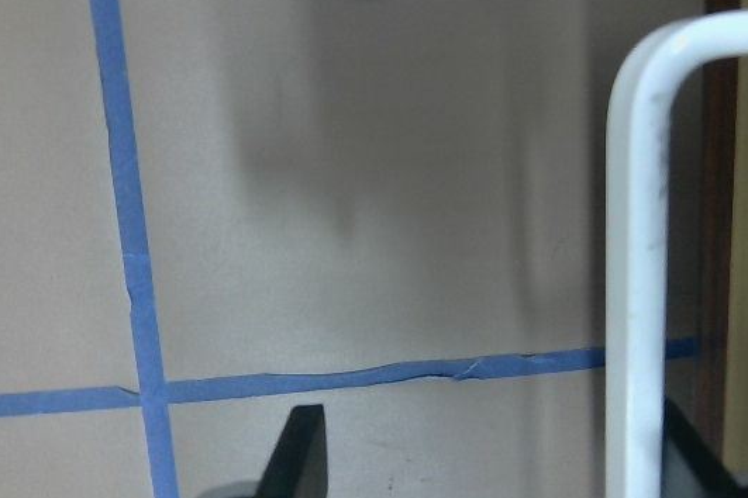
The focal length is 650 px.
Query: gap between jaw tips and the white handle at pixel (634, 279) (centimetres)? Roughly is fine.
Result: About 6 centimetres straight-line.
